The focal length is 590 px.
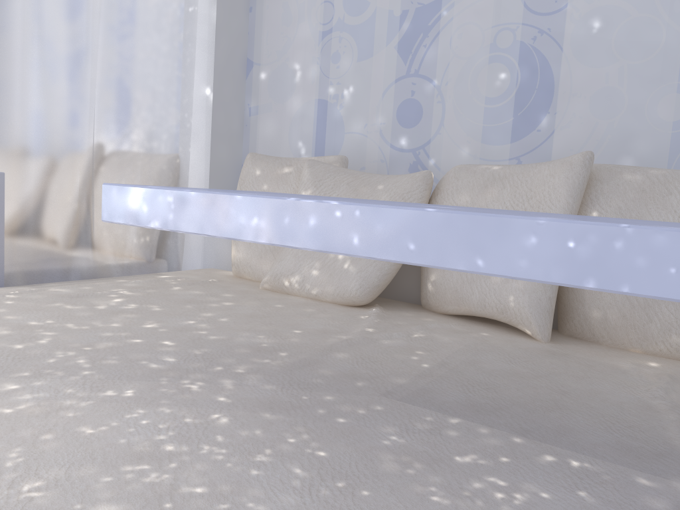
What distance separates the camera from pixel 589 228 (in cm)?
57

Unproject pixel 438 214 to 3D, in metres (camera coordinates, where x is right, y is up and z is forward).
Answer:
(0.11, 0.05, 0.66)

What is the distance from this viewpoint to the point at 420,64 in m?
2.20

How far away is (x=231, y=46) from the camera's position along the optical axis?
259 centimetres

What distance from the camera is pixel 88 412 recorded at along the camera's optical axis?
2.87 feet

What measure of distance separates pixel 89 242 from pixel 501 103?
156 centimetres

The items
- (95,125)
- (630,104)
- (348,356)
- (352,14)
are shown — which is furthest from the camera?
(352,14)

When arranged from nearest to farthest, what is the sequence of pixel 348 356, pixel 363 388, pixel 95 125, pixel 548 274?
pixel 548 274
pixel 363 388
pixel 348 356
pixel 95 125

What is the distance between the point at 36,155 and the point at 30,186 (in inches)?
4.3

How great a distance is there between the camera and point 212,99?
2.53 m

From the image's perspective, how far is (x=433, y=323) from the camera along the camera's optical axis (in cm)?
166

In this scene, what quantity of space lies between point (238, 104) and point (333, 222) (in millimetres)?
2083

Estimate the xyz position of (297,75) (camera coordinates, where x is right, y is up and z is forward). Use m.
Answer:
(-0.18, 0.77, 2.52)

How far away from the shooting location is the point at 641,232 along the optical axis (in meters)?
0.54

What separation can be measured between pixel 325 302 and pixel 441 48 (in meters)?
1.03

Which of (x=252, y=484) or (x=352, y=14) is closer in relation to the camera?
(x=252, y=484)

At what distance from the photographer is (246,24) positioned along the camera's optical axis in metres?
2.65

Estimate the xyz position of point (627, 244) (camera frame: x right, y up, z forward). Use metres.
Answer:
(0.27, 0.01, 0.55)

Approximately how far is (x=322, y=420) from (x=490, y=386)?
397 mm

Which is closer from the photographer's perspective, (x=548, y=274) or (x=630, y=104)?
(x=548, y=274)

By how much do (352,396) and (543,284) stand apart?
75 centimetres

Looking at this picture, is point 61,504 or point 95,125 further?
point 95,125

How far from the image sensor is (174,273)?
2.29 m
